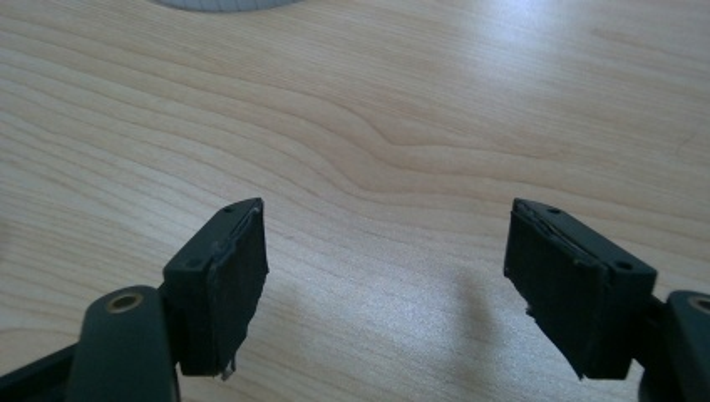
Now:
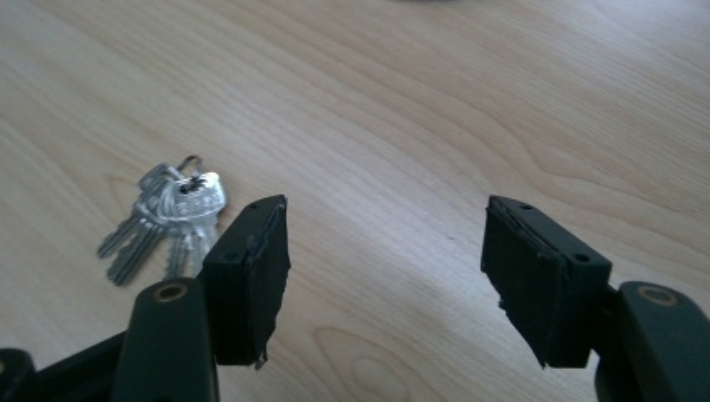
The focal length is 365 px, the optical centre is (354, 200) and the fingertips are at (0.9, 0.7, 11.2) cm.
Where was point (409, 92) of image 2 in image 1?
[236, 93]
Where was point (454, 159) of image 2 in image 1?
[290, 150]
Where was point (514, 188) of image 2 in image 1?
[363, 167]
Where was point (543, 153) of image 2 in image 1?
[389, 126]
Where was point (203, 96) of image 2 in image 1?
out of view
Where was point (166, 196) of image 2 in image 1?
out of view
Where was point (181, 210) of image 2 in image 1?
out of view
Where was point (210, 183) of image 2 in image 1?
out of view
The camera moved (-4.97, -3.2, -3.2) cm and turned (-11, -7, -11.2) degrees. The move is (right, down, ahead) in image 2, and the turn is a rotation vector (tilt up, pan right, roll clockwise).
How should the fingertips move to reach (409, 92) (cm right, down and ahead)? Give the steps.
Match in image 1: (236, 93)
Lens distortion: small
Corrected for the turn = (236, 93) rotated by (11, 7, 11.2) degrees = (307, -2)
Parallax in x = 307 - 409 = -102 px
Pixels from centre = 307 - 354 = -47 px
Depth = (focal length * move right - pixels from centre * move ahead) / parallax = (365 * (-4.97) - (-47) * (-3.2)) / (-102) = (-1814.05 - 150.4) / (-102) = -1964.45 / (-102) = 19.3 cm
Right of the camera = (x - centre x) * depth / focal length = (409 - 354) * 19.3 / 365 = 2.9 cm
Down from the camera = (y - centre y) * depth / focal length = (92 - 200) * 19.3 / 365 = -5.7 cm
From the fingertips = (right, down, depth) - fingertips = (2.9, -5.7, 19.3) - (0.9, 0.7, 11.2) = (2.0, -6.4, 8.1) cm
Between the fingers? no
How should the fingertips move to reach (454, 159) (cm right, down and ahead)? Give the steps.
Match in image 1: (290, 150)
Lens distortion: small
Corrected for the turn = (290, 150) rotated by (11, 7, 11.2) degrees = (351, 69)
Parallax in x = 351 - 454 = -103 px
Pixels from centre = 351 - 354 = -3 px
Depth = (focal length * move right - pixels from centre * move ahead) / parallax = (365 * (-4.97) - (-3) * (-3.2)) / (-103) = (-1814.05 - 9.6) / (-103) = -1823.65 / (-103) = 17.7 cm
Right of the camera = (x - centre x) * depth / focal length = (454 - 354) * 17.7 / 365 = 4.8 cm
Down from the camera = (y - centre y) * depth / focal length = (159 - 200) * 17.7 / 365 = -2.0 cm
From the fingertips = (right, down, depth) - fingertips = (4.8, -2.0, 17.7) - (0.9, 0.7, 11.2) = (3.9, -2.7, 6.5) cm
Between the fingers? no
